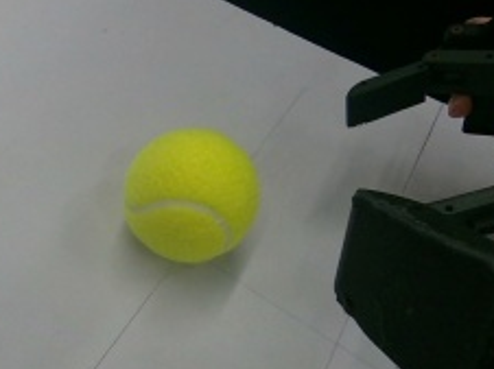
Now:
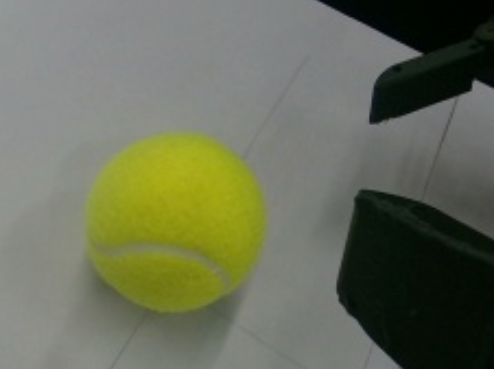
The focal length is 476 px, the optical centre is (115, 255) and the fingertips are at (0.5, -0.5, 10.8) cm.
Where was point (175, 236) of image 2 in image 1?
[190, 194]
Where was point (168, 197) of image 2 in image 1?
[185, 166]
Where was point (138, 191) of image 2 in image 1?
[163, 163]
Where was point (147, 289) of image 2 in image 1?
[169, 236]
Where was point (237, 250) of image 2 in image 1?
[236, 206]
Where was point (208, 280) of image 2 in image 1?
[214, 229]
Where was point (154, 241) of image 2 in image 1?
[174, 197]
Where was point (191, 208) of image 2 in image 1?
[201, 174]
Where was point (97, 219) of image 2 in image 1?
[133, 187]
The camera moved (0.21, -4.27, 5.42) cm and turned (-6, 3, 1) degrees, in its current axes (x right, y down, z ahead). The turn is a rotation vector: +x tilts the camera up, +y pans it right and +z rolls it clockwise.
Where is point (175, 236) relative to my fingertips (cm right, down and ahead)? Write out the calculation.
Same point in image 1: (190, 194)
Lens distortion: small
Without the rotation = (190, 194) rotated by (6, -3, -1) degrees = (164, 142)
Shift in y = 142 - 236 = -94 px
Pixels from centre = 142 - 255 = -113 px
Depth = (focal length * move down - pixels from centre * move ahead) / shift = (476 * (-4.27) - (-113) * 5.42) / (-94) = (-2032.52 - (-612.46)) / (-94) = -1420.06 / (-94) = 15.1 cm
Right of the camera = (x - centre x) * depth / focal length = (175 - 115) * 15.1 / 476 = 1.9 cm
Down from the camera = (y - centre y) * depth / focal length = (236 - 255) * 15.1 / 476 = -0.6 cm
From the fingertips = (right, down, depth) - fingertips = (1.9, -0.6, 15.1) - (0.5, -0.5, 10.8) = (1.4, -0.1, 4.3) cm
Between the fingers? no
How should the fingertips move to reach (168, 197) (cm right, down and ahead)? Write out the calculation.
Same point in image 1: (185, 166)
Lens distortion: small
Without the rotation = (185, 166) rotated by (6, -3, -1) degrees = (159, 113)
Shift in y = 113 - 197 = -84 px
Pixels from centre = 113 - 255 = -142 px
Depth = (focal length * move down - pixels from centre * move ahead) / shift = (476 * (-4.27) - (-142) * 5.42) / (-84) = (-2032.52 - (-769.64)) / (-84) = -1262.88 / (-84) = 15.0 cm
Right of the camera = (x - centre x) * depth / focal length = (168 - 115) * 15.0 / 476 = 1.7 cm
Down from the camera = (y - centre y) * depth / focal length = (197 - 255) * 15.0 / 476 = -1.8 cm
From the fingertips = (right, down, depth) - fingertips = (1.7, -1.8, 15.0) - (0.5, -0.5, 10.8) = (1.2, -1.3, 4.2) cm
Between the fingers? no
